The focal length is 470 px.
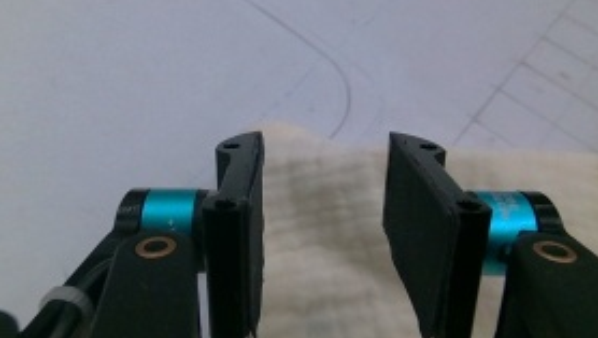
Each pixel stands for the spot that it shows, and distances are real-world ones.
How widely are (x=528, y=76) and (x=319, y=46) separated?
8.6 centimetres

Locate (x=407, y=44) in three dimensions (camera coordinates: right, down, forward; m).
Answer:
(0.045, -0.052, 0.195)

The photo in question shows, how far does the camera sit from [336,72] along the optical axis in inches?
7.27

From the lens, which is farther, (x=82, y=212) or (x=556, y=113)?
(x=556, y=113)

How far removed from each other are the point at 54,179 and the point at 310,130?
0.294 feet

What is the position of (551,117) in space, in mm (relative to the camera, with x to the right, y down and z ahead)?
(97, -20, 182)

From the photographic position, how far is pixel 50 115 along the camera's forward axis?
0.165 metres

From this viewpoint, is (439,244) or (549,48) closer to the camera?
(439,244)

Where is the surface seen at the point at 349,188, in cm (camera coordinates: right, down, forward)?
(1.7, 0.6, 15.8)

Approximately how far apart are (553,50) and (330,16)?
0.096m

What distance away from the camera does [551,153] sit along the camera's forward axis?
170 mm

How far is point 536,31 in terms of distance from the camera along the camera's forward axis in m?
0.205

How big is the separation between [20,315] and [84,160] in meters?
0.052

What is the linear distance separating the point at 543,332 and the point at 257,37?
6.15 inches

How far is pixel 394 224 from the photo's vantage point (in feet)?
0.359

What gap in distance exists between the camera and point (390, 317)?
5.55 inches

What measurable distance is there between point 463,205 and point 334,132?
0.318 feet

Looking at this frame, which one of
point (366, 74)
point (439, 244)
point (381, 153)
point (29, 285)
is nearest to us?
point (439, 244)

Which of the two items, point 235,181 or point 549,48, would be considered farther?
point 549,48

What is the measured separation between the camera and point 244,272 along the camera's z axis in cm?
7.5

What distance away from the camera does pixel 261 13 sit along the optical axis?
19.7 centimetres

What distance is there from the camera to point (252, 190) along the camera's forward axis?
80 mm

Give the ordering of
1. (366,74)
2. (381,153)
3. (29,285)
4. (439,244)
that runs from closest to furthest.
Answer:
(439,244)
(29,285)
(381,153)
(366,74)
